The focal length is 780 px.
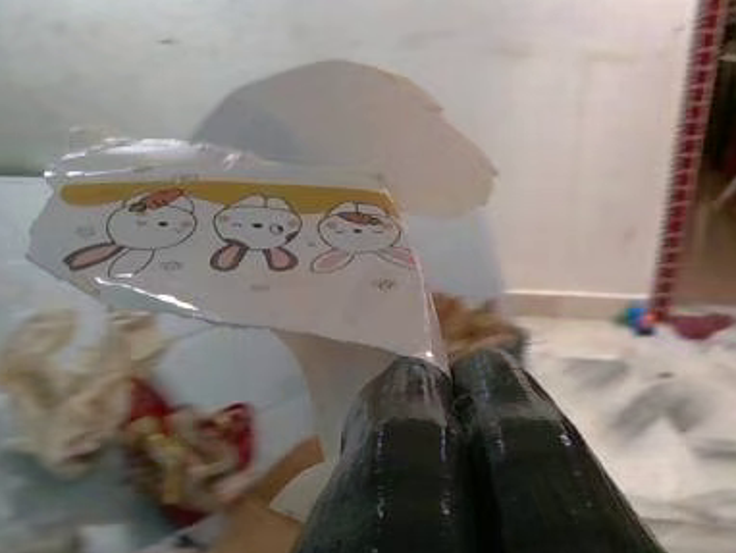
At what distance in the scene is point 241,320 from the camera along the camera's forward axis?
0.118 m

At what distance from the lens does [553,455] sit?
69 mm

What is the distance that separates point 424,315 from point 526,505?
0.167 feet

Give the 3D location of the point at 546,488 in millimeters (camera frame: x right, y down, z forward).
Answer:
(15, 18, 65)

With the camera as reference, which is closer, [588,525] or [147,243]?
[588,525]

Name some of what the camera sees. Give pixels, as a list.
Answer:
- clear printed wrapper [245,253]

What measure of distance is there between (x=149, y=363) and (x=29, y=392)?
0.058m

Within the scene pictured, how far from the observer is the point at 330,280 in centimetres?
12.2

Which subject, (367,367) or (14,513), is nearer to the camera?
(367,367)

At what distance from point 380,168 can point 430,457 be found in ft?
0.351

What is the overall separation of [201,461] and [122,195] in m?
0.202

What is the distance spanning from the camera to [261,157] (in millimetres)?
172

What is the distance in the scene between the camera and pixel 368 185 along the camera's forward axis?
0.476 feet

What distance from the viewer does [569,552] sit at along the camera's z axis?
2.38 inches

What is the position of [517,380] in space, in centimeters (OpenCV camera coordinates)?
(1.7, 1.2, 9.0)

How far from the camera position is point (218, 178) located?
5.88 inches

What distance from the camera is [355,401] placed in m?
0.093

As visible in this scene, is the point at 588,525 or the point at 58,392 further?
the point at 58,392
